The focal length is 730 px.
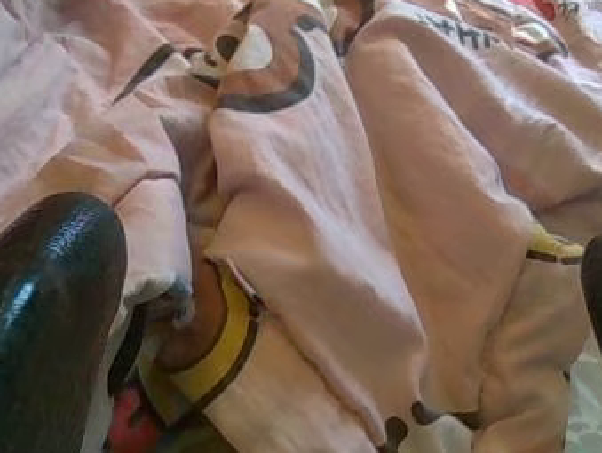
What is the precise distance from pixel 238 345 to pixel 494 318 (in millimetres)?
119

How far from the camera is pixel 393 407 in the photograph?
0.969ft

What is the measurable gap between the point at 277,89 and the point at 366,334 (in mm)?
128

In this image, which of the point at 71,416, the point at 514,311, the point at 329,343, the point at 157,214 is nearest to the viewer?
the point at 71,416

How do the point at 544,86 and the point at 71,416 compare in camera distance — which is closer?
the point at 71,416

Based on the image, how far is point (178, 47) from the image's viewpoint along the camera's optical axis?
1.674 feet

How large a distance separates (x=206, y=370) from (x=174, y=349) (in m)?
0.02

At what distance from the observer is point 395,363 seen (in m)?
0.30

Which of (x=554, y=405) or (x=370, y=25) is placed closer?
(x=554, y=405)

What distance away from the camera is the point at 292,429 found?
0.27 meters

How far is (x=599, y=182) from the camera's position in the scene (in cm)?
41.1

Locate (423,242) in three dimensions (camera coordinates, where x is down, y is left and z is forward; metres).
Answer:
(0.007, -0.058, 0.343)

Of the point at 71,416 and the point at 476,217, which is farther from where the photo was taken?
the point at 476,217

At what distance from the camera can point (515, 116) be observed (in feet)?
1.33

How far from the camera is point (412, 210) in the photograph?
35.2 centimetres

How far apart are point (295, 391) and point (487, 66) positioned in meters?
0.25

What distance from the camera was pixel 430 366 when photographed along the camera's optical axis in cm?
31.2

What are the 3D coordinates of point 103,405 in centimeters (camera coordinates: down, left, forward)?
(6.3, 6.9, 25.1)

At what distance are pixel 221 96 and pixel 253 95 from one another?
0.01 metres

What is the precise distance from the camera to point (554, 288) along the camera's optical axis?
32.1 centimetres

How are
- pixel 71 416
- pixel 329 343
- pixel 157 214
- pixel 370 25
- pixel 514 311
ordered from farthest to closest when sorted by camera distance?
pixel 370 25
pixel 514 311
pixel 329 343
pixel 157 214
pixel 71 416

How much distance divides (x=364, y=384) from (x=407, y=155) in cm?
12.5

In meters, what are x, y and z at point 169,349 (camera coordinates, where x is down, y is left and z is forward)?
(0.049, 0.053, 0.286)
